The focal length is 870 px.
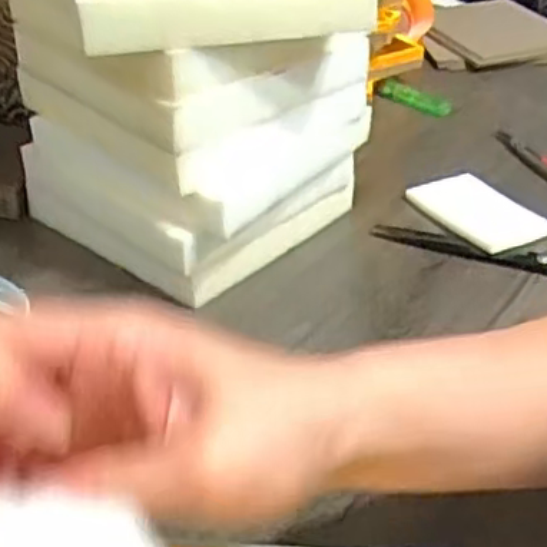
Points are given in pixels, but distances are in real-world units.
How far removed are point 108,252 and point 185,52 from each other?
178 mm

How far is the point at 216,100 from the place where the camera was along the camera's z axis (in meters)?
0.511

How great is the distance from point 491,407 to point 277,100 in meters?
0.279

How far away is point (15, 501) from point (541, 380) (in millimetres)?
210

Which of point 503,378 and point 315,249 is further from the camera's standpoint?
point 315,249

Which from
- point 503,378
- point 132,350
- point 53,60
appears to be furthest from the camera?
point 53,60

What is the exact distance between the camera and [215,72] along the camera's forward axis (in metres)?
0.503

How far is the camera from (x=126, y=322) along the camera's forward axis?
0.896ft

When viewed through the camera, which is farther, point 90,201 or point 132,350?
point 90,201

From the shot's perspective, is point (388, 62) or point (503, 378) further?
point (388, 62)

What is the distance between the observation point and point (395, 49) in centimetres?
84.3

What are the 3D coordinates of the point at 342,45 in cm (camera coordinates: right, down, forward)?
(4.5, -14.9, 55.7)

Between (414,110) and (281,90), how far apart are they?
1.056ft

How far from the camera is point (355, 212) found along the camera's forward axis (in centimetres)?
67.3

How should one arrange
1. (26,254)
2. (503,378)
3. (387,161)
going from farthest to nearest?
(387,161)
(26,254)
(503,378)

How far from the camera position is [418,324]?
23.20 inches

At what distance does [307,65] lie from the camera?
0.539 m

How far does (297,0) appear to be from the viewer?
48.4cm

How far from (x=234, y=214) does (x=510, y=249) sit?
0.216m

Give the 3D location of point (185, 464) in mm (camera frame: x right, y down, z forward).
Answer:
(-26, 56, 262)

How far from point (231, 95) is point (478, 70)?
19.01 inches

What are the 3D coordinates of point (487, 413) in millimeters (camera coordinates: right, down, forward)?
(83, 54, 334)

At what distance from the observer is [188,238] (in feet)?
1.769
